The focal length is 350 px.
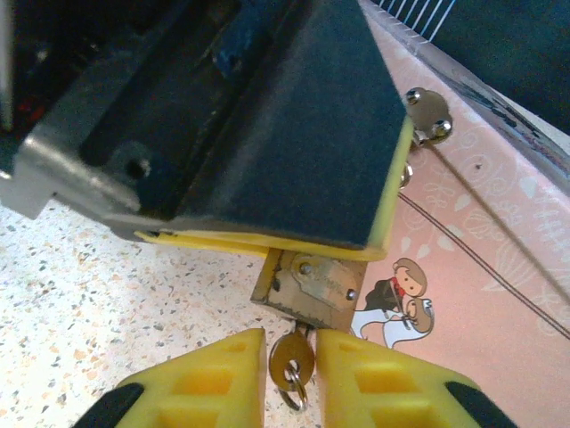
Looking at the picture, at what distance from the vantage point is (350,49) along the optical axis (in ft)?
0.21

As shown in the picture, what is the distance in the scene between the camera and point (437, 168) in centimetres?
11.3

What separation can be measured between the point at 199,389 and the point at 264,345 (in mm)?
18

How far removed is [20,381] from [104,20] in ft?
0.49

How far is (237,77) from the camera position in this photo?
5.5cm

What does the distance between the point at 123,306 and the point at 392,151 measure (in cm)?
14.7

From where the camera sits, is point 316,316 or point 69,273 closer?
point 316,316

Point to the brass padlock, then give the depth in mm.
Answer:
[313, 283], 87 mm

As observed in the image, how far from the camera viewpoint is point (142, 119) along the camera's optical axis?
4.6 centimetres

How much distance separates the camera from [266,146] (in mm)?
52

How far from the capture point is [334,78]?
0.202 ft

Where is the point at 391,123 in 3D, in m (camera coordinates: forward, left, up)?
(0.072, -0.022, 0.019)

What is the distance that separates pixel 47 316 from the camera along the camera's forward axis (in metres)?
0.15

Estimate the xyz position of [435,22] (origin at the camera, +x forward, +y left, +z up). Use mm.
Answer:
(566, -244, 319)

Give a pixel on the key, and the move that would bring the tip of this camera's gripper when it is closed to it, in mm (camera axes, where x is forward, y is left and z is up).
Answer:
[291,358], offset (-9, 0, 1)

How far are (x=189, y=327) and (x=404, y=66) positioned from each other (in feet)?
0.47

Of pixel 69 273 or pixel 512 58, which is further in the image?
pixel 512 58

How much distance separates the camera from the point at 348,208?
0.205 ft
